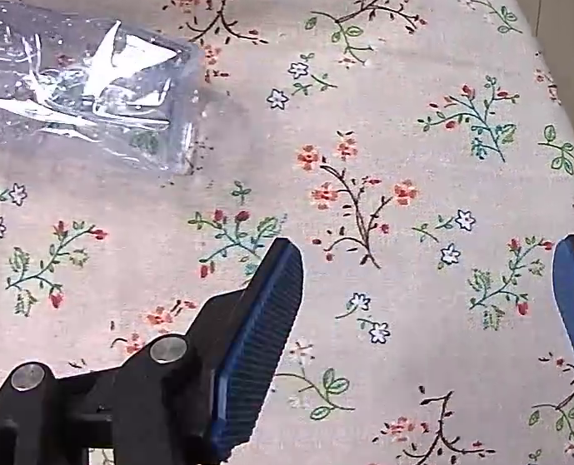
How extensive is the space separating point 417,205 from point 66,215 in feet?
0.512

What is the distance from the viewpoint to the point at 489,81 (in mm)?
239

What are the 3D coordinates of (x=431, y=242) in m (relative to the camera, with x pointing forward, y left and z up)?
(0.220, -0.063, -0.005)

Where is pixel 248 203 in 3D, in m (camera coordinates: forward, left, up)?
(0.218, 0.016, 0.012)

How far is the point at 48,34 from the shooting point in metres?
0.180

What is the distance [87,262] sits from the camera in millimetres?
208

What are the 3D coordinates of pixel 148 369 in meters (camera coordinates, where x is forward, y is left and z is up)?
(0.083, 0.024, -0.024)

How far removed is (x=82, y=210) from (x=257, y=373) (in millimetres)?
148

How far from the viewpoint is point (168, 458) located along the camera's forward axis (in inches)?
2.61

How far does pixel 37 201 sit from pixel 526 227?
0.225m

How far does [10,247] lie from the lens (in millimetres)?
206

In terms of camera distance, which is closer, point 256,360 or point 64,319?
point 256,360

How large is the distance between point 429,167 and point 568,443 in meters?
0.150

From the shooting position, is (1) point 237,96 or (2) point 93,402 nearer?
(2) point 93,402

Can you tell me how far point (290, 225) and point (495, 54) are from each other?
0.471 ft

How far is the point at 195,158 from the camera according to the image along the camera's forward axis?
0.221 meters

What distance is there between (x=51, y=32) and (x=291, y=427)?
18.1 cm

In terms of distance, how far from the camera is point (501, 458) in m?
0.200

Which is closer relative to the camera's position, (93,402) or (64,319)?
(93,402)

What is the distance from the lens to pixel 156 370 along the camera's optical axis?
83 millimetres

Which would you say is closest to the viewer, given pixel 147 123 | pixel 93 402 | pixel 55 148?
pixel 93 402

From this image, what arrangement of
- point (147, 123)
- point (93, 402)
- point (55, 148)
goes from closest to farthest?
point (93, 402)
point (147, 123)
point (55, 148)

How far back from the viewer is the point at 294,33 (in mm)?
237
